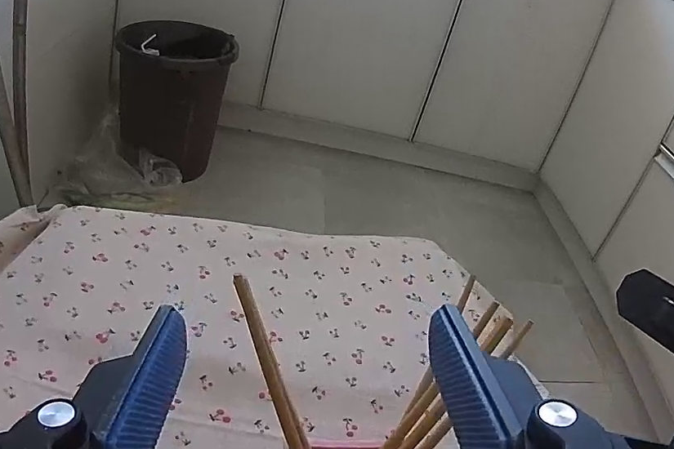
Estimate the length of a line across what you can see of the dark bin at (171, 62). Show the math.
Real span ≈ 21.1 cm
Edge pixels: (119, 82), (219, 110)
Span in the image = √((219 - 119)² + (110 - 82)²) = 104 px
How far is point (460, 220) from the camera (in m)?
1.218
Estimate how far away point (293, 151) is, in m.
1.293
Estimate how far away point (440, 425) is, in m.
0.264
